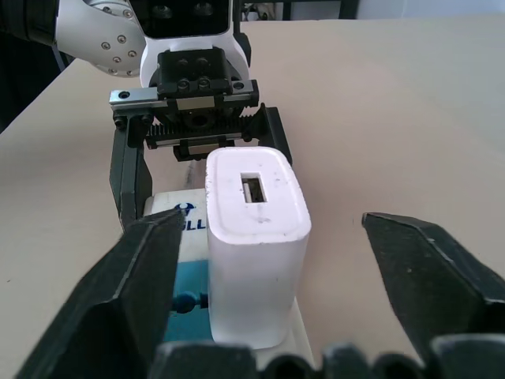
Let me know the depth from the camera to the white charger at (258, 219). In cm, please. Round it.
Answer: 8
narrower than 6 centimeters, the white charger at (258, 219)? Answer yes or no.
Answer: yes
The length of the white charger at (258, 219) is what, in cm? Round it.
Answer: 7
